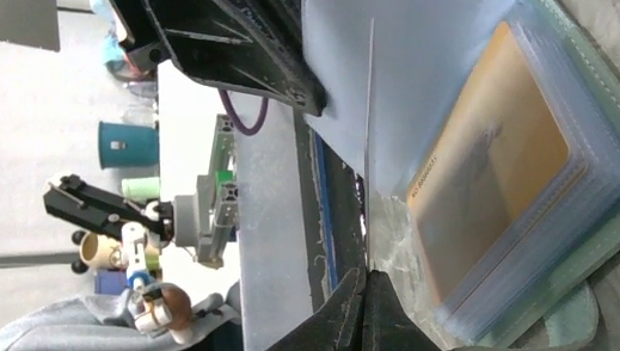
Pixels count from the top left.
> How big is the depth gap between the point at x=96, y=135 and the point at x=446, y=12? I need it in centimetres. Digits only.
271.1
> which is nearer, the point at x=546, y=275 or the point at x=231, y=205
point at x=546, y=275
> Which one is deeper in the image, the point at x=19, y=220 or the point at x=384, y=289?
point at x=19, y=220
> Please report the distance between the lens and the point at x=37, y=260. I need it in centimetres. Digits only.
262.3
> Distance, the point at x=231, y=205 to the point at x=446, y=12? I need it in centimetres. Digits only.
70.1
